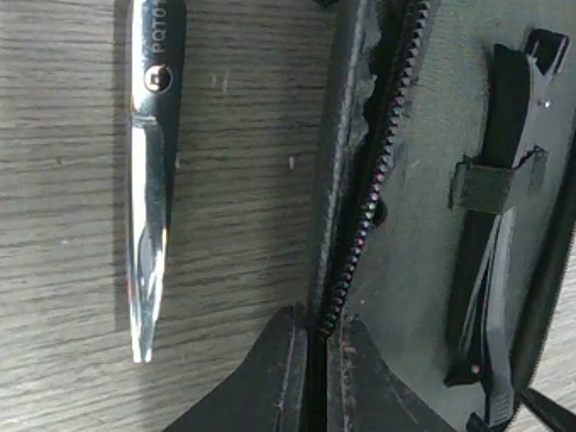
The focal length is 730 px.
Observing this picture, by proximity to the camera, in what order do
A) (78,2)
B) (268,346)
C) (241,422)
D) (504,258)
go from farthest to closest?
(504,258) → (78,2) → (268,346) → (241,422)

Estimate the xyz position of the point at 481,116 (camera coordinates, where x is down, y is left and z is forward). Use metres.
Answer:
(-0.032, -0.063, 0.234)

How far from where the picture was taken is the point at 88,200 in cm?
17.5

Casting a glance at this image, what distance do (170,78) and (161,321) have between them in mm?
71

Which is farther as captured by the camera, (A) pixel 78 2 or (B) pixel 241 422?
(A) pixel 78 2

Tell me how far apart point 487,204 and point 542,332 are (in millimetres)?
83

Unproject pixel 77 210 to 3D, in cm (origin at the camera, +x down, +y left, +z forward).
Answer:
(-0.1, 4.9, 17.4)

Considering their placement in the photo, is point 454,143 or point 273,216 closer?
point 273,216

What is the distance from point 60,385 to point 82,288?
0.028 metres

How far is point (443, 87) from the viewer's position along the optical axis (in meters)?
0.219

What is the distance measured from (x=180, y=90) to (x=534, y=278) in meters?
0.178

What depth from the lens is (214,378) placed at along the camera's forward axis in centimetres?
21.9

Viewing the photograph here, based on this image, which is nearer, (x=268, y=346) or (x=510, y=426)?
(x=268, y=346)

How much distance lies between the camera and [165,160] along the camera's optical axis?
0.572 feet

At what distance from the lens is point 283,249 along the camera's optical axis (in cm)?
21.4

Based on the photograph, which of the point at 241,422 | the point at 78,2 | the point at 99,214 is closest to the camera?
the point at 241,422

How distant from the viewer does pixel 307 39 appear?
0.627 feet

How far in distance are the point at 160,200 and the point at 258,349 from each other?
0.237ft

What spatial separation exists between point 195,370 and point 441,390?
0.112 metres

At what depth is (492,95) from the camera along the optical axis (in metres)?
0.232

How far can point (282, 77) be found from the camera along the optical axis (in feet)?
0.627

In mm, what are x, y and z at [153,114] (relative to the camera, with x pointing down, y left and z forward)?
(-22, 29, 164)

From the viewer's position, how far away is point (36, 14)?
0.152 metres
